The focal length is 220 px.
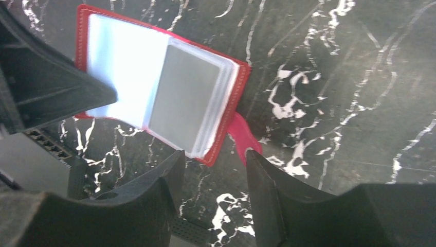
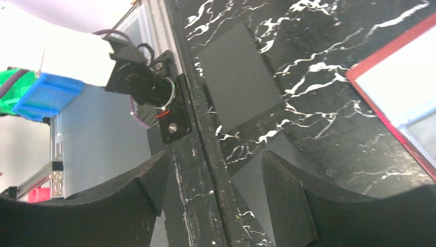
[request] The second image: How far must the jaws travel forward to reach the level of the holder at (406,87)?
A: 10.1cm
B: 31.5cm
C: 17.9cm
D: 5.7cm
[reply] A
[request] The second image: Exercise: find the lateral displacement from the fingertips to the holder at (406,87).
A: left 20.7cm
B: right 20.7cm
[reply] B
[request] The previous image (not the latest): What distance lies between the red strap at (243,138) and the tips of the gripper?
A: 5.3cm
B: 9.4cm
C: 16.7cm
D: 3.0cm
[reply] A
